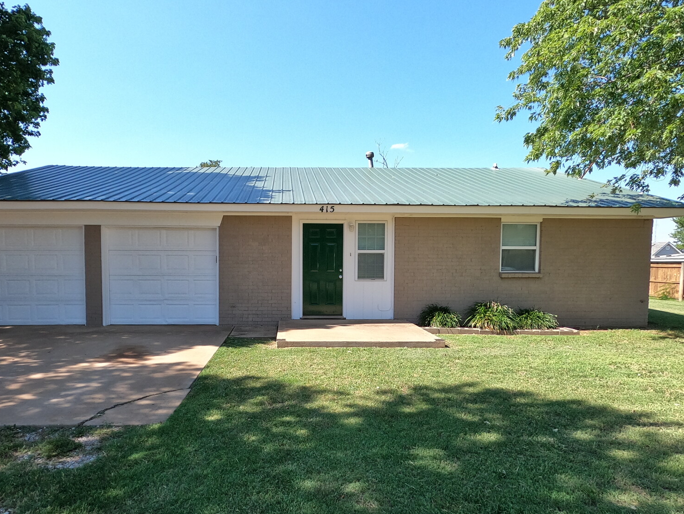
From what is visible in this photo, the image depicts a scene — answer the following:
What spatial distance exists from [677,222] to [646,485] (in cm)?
9386

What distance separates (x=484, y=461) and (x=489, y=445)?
0.30m

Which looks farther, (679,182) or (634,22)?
(679,182)

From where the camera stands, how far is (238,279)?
30.5 ft

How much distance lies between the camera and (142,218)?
29.4ft

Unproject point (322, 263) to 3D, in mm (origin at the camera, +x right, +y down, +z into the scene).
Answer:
(-484, 171, 9704)

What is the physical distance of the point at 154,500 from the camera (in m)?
2.47

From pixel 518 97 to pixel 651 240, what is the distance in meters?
4.69

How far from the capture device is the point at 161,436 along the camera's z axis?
3.42 meters

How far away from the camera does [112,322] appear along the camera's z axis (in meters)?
8.99

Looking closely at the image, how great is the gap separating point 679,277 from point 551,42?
16.3 meters

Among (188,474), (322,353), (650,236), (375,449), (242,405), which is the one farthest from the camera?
(650,236)

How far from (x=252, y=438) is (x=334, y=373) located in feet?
7.17

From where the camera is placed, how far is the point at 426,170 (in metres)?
13.9

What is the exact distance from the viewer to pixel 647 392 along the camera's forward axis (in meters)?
5.12

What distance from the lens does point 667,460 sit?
131 inches

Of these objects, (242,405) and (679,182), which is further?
(679,182)

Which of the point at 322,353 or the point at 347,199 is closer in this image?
the point at 322,353

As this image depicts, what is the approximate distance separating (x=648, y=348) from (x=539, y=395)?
4313 millimetres

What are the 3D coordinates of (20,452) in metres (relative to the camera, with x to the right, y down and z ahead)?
(-2.57, 1.56, 3.06)

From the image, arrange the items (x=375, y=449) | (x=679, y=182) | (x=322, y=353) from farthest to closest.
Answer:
1. (x=679, y=182)
2. (x=322, y=353)
3. (x=375, y=449)

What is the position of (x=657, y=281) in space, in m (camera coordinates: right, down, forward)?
(14.26, 1.24, 20.84)

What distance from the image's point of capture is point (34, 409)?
3.94 metres
